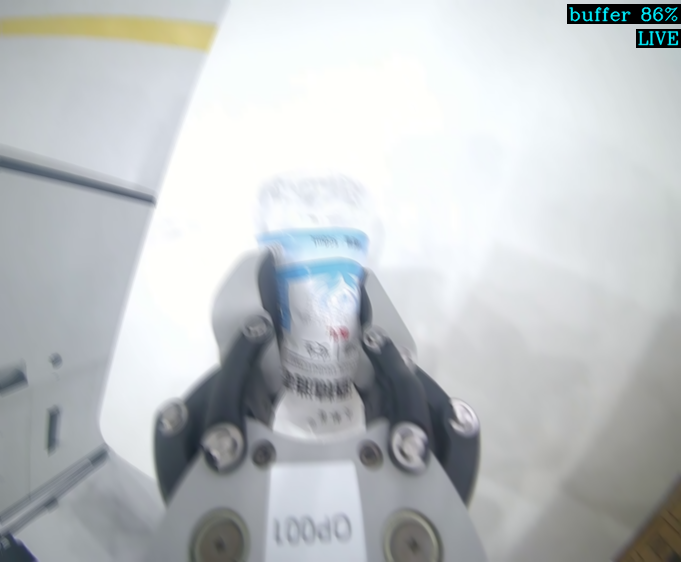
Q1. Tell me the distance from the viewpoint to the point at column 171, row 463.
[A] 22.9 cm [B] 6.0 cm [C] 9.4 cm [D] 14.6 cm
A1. B

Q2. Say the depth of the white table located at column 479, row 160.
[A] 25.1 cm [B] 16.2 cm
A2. B

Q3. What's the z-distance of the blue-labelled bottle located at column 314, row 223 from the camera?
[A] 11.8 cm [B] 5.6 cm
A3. A

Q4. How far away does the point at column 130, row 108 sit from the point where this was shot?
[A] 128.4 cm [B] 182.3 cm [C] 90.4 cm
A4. C

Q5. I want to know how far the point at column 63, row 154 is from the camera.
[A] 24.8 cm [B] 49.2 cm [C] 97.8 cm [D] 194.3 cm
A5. C

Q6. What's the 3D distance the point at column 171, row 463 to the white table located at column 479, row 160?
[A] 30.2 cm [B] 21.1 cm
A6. B

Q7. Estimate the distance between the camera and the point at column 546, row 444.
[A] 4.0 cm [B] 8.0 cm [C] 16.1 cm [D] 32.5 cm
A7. C

